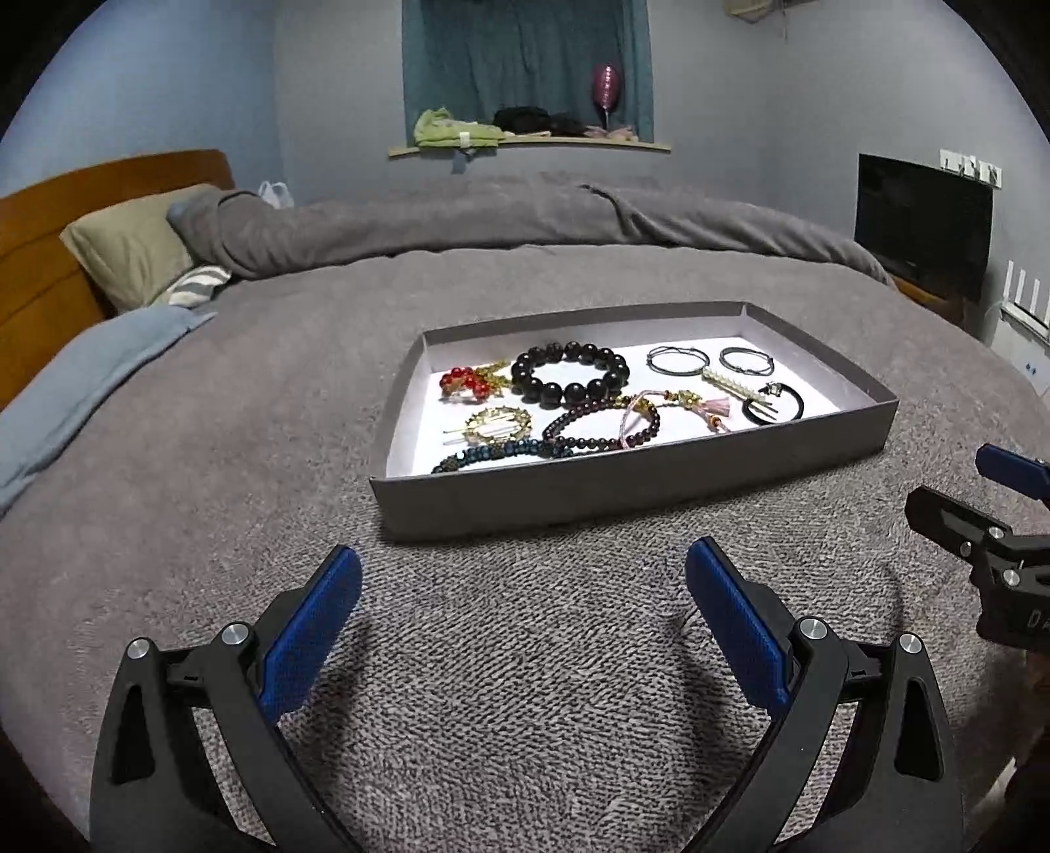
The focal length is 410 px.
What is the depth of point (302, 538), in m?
0.16
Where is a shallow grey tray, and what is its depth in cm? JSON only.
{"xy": [590, 489], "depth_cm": 15.8}
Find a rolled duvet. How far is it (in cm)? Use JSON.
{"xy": [525, 217], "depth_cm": 72.5}
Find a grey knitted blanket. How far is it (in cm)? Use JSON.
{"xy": [525, 656], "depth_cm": 11.7}
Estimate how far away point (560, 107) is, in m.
2.14
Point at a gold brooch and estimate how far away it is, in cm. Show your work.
Pixel: (496, 423)
Opposite edges: (444, 433), (531, 419)
Size in pixels = sqrt((531 - 444)^2 + (433 - 419)^2) = 88 px
True size: about 5.3 cm
Depth = focal length * true size / size in pixels = 410 * 5.3 / 88 = 24.7 cm
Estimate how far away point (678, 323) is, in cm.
32.5
